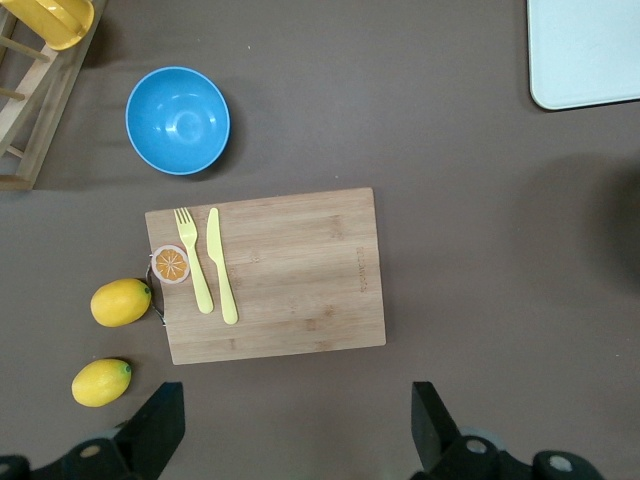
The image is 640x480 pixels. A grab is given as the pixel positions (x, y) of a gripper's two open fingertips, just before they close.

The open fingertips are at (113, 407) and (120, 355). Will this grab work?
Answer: Yes

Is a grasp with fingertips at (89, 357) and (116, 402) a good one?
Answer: Yes

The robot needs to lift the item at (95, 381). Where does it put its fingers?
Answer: [[83, 359], [125, 400]]

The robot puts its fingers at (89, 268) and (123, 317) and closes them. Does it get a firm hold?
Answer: No

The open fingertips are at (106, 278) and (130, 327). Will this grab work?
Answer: Yes

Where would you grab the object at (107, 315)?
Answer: [[107, 275], [141, 324]]

